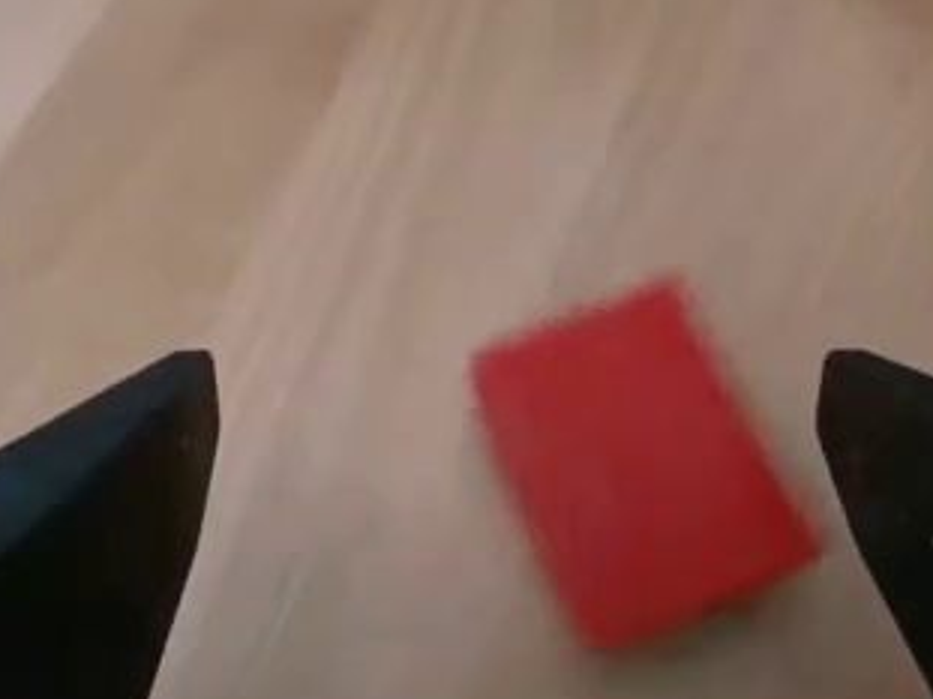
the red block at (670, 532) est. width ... 1.1 inches.
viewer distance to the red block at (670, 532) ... 4.4 inches.
